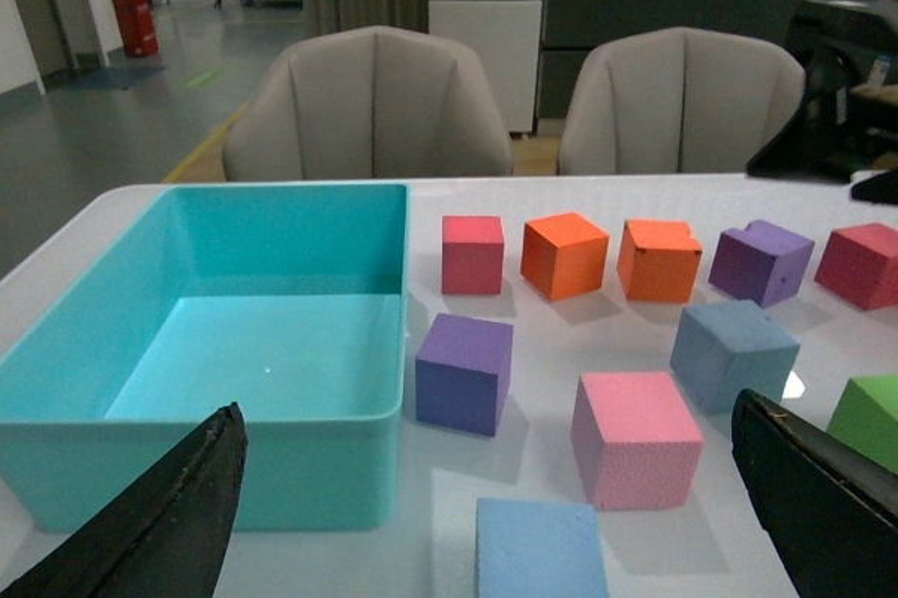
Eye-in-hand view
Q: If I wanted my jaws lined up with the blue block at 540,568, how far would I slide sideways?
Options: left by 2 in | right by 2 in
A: right by 2 in
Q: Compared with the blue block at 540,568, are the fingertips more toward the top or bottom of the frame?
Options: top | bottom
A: top
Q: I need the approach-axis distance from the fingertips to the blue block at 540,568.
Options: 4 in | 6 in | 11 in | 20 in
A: 4 in
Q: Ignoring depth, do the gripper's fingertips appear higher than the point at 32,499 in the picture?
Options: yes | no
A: yes
